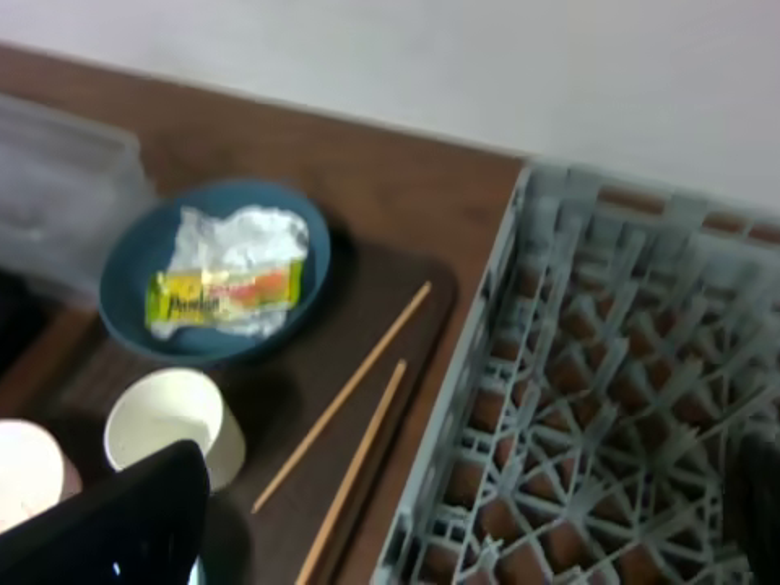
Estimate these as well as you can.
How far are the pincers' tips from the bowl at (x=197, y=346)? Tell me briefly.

The bowl at (x=197, y=346) lies roughly 442 millimetres from the fingertips.

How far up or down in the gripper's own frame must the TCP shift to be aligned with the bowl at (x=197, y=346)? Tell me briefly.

Go 170 millimetres down.

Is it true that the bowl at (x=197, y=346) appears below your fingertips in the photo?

No.

